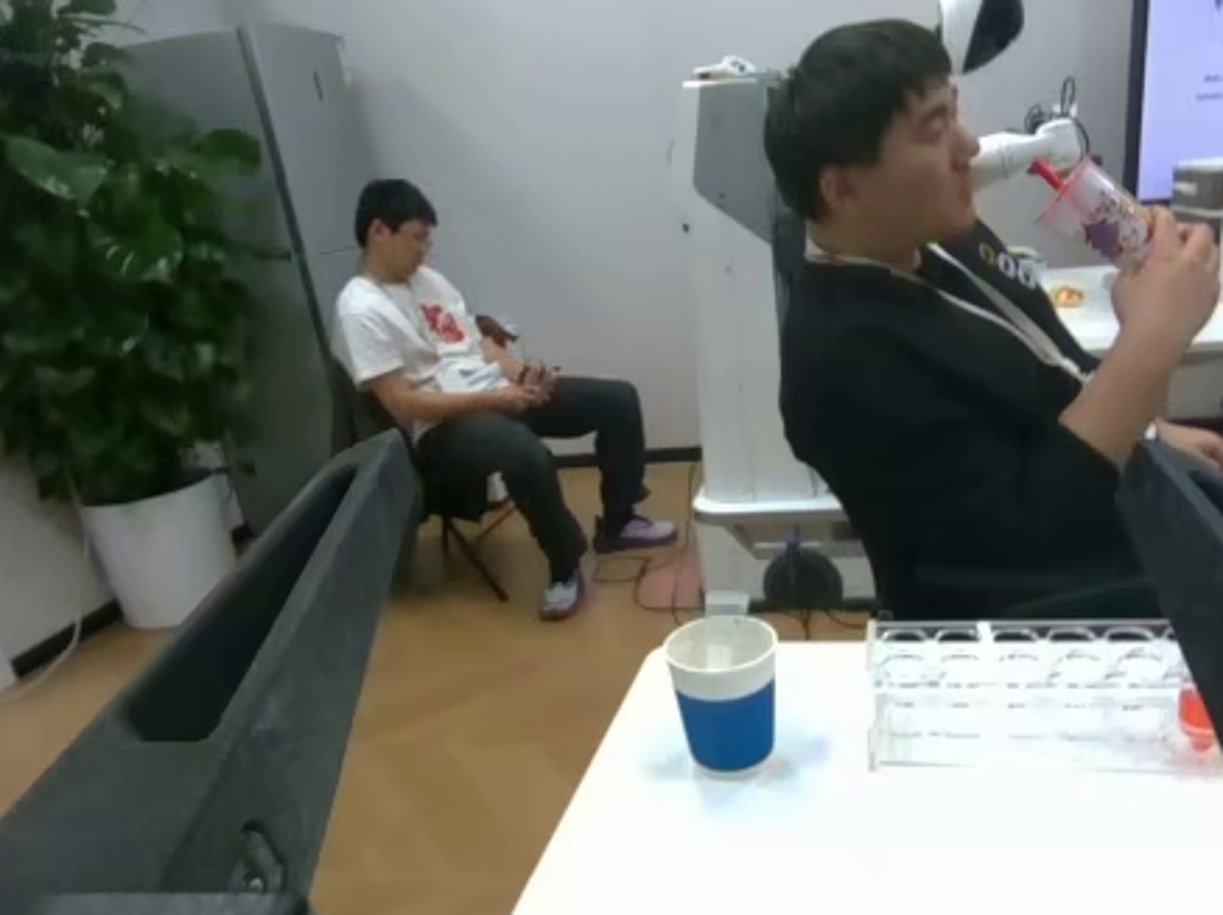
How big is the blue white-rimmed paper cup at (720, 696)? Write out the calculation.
Physical size ≈ 10.5 cm
Endpoints: (720, 616), (720, 770)
Apparent size = 770 - 616 = 154 px
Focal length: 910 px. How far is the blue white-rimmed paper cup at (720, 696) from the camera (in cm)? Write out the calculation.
Depth = focal length × physical size / apparent size = 910 × 10.5 / 154 = 62.0 cm
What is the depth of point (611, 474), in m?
2.801
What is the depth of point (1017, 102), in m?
2.974
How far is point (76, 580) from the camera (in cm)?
272.0
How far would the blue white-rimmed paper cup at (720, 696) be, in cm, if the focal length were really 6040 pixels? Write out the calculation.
Depth = focal length × physical size / apparent size = 6040 × 10.5 / 154 = 411.8 cm
